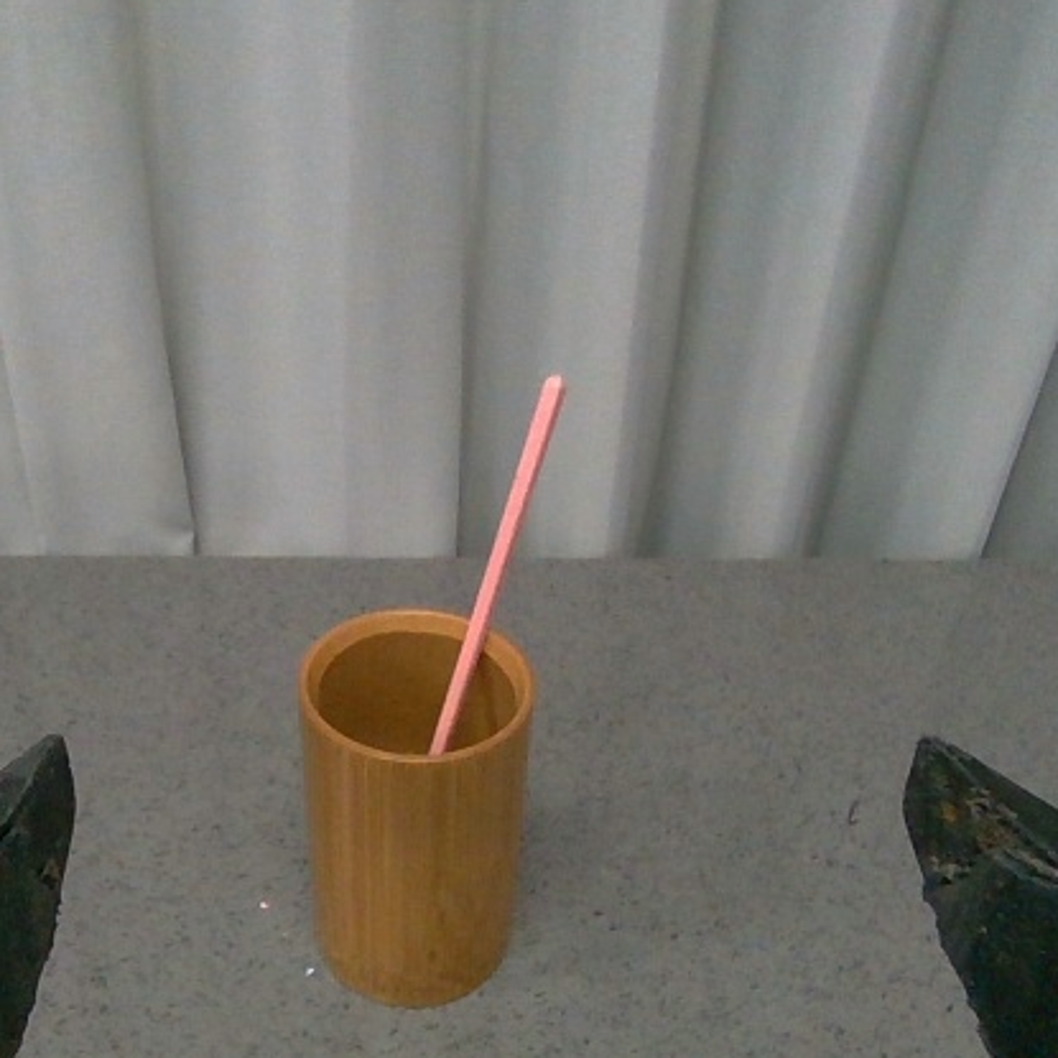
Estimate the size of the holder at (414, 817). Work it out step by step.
Physical span ≈ 14.9 cm
Opposite edges: (415, 610), (415, 1005)
Span in pixels = 1005 − 610 = 395 px
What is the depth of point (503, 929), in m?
0.391
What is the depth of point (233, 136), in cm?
54.7
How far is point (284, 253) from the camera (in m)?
0.572
